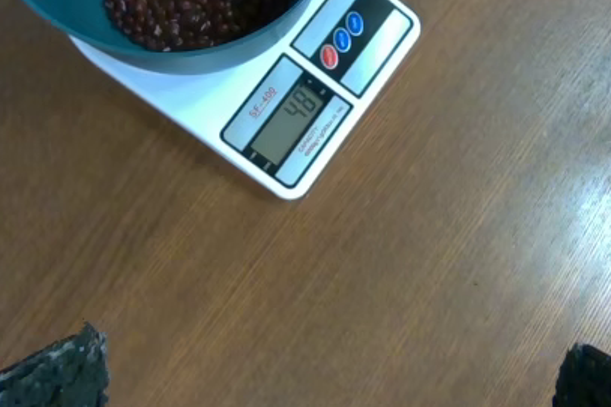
Must the end effector translate rightward to align with the scale at (273, 110)? (Y/N) -> N
What's the forward offset of the scale at (273, 110) from the fingertips along the tool axis, in millimeters? No need to be exact. Answer in a sentence. -> Looking down the gripper's axis, the fingertips are behind the scale at (273, 110) by 223mm.
